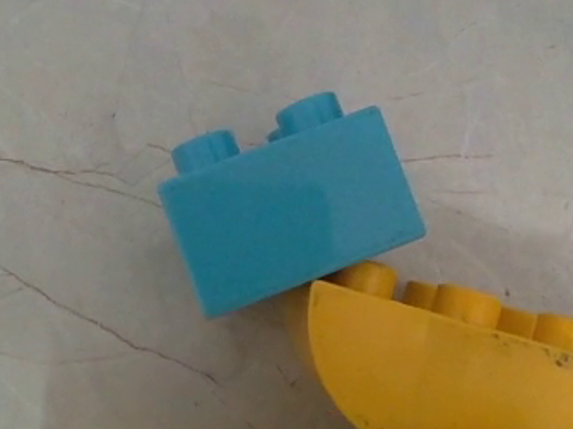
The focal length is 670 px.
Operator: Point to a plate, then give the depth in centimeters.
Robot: not found
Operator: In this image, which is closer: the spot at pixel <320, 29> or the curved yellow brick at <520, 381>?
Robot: curved yellow brick at <520, 381>
